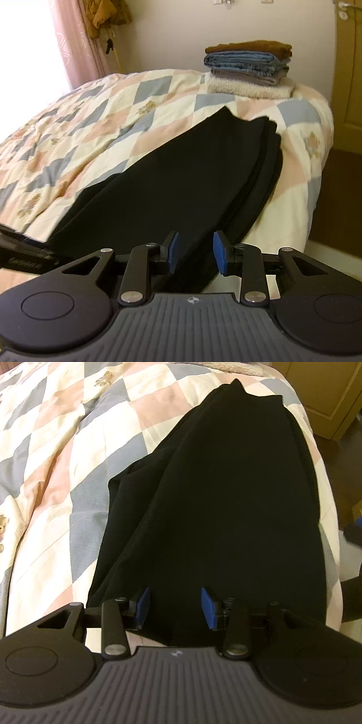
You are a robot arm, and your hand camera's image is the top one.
The camera sees the point at <229, 98> at a depth of 59.1 cm.
The point at <285, 21> lies at a distance from the point at <229, 98> of about 116.6 cm.
Straight-line distance, the point at <183, 14> to the point at <45, 335>: 202.1 cm.
Relative to the camera, the point at <285, 21> sits at a depth of 102.9 cm.
Between the point at <100, 57> and the point at <45, 335>, the lens is nearest to the point at <45, 335>.
The actual distance between the point at <149, 144> and the point at <100, 57> is close to 193.0 cm.
